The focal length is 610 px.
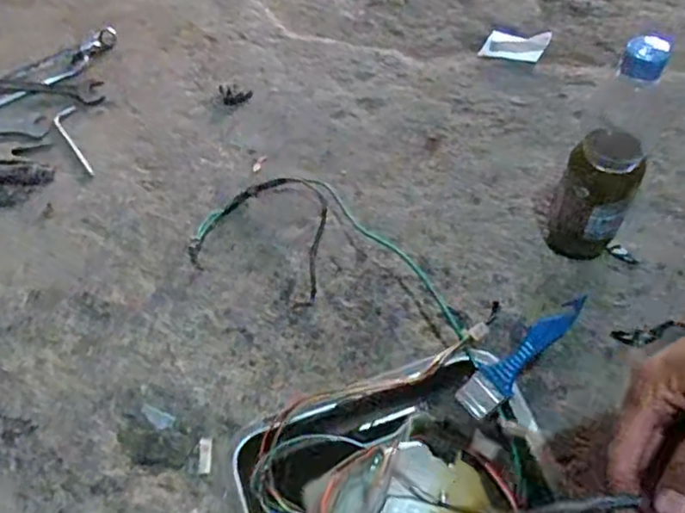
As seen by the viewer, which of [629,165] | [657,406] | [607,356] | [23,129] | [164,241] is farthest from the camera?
[23,129]

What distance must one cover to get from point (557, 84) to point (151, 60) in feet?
1.785

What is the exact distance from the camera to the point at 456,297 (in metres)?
0.642

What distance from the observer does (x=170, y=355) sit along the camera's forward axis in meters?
0.619

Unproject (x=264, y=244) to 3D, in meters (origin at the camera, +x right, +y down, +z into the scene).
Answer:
(-0.087, -0.014, 0.687)

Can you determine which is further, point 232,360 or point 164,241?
point 164,241

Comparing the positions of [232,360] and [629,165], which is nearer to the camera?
[629,165]

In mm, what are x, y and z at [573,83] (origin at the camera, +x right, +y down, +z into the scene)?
(297, -222, 791)

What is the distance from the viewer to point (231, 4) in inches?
35.40

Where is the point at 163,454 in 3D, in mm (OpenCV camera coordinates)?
(-168, 185, 574)

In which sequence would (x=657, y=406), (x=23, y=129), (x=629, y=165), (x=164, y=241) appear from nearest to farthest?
(x=657, y=406), (x=629, y=165), (x=164, y=241), (x=23, y=129)

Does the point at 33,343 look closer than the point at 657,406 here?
No

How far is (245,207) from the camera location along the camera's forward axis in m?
0.710

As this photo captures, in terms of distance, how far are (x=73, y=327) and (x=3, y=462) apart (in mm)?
140

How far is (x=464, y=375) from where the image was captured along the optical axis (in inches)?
22.22

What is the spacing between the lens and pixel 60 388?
1.986 ft

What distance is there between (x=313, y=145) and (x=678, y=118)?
0.445m

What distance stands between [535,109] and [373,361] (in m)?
0.391

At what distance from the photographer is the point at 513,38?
0.831 m

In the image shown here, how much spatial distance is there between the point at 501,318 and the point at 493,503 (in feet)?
0.592

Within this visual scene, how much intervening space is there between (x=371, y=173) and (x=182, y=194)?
22.5 cm

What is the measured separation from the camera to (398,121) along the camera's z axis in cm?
77.7

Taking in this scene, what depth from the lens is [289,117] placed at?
779 millimetres
